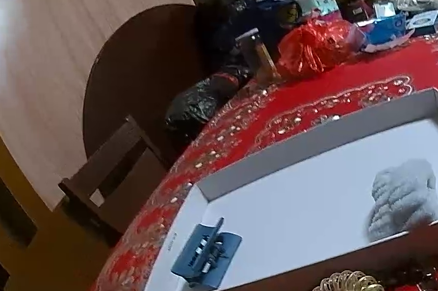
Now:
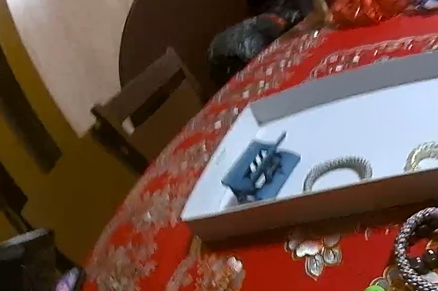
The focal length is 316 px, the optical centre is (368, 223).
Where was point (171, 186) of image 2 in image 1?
[135, 267]
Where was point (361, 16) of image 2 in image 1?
[305, 69]
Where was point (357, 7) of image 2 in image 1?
[300, 61]
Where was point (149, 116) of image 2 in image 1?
[117, 185]
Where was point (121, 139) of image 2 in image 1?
[90, 212]
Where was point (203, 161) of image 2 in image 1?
[160, 242]
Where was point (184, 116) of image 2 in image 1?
[150, 184]
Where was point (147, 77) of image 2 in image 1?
[110, 147]
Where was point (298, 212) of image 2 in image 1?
out of view
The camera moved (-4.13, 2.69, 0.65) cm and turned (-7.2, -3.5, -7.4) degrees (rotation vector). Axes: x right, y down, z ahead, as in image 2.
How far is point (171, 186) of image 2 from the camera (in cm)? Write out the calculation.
Match in image 1: (135, 267)
Lens distortion: too large to triangulate
Depth: about 38.1 cm
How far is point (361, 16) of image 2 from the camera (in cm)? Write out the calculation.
Match in image 1: (305, 69)
Lens distortion: too large to triangulate
Depth: about 62.8 cm
